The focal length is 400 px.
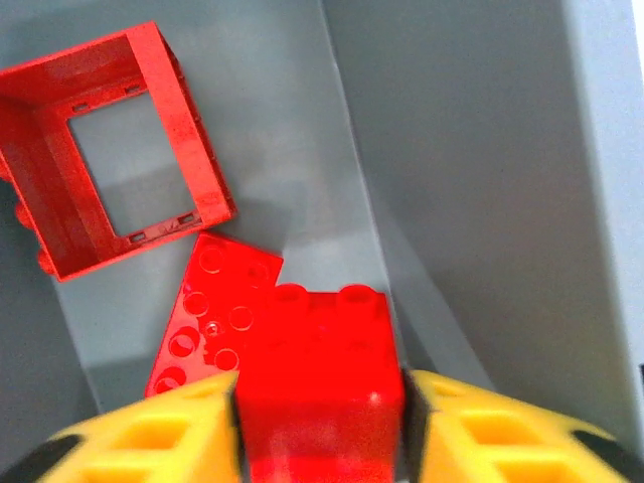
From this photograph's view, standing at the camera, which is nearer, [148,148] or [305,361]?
[305,361]

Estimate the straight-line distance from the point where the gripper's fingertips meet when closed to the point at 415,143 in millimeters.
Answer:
68

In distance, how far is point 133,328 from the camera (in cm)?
15.7

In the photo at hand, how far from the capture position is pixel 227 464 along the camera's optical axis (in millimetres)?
77

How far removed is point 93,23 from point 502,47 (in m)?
0.15

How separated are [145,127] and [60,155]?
3.2 cm

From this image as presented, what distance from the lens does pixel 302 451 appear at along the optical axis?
0.08 meters

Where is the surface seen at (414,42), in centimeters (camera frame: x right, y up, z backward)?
(2.3, 4.8, -9.4)

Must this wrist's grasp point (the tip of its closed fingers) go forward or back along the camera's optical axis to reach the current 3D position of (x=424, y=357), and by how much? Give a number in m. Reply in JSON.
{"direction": "forward", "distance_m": 0.055}

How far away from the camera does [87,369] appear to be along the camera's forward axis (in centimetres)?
15.5

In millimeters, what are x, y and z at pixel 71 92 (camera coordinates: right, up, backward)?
(-88, 54, -140)

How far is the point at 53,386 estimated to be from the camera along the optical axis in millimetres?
134

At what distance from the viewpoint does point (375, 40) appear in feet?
0.38

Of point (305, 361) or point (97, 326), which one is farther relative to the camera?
point (97, 326)

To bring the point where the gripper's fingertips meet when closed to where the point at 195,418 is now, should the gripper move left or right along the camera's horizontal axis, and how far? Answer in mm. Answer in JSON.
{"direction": "left", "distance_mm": 23}

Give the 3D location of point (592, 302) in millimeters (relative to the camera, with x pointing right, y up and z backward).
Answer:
(42, -9, -60)

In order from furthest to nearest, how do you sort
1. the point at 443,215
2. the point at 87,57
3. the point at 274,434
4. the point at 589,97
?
1. the point at 87,57
2. the point at 443,215
3. the point at 274,434
4. the point at 589,97

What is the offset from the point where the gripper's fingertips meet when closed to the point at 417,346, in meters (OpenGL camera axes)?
(0.037, -0.005, -0.061)

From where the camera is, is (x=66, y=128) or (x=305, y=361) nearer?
(x=305, y=361)

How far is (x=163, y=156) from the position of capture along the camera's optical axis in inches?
5.98

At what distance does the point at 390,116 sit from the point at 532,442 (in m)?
0.09

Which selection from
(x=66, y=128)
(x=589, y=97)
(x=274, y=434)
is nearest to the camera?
(x=589, y=97)

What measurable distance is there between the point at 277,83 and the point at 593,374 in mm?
138

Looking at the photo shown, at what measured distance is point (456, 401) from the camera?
0.237 ft

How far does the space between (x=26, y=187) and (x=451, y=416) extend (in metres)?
0.14

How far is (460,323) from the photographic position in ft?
0.36
